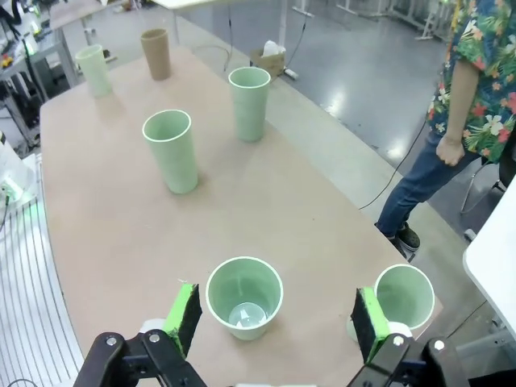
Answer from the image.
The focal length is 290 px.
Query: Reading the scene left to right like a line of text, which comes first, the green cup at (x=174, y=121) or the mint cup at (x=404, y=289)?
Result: the green cup
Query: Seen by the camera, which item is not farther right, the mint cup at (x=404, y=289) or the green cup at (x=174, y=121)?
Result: the green cup
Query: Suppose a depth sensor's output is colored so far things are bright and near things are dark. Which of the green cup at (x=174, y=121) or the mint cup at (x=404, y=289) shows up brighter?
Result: the green cup
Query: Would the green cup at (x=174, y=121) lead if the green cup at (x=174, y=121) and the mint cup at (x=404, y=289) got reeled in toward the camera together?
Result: no
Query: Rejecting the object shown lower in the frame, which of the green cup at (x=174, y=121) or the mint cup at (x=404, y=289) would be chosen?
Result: the green cup
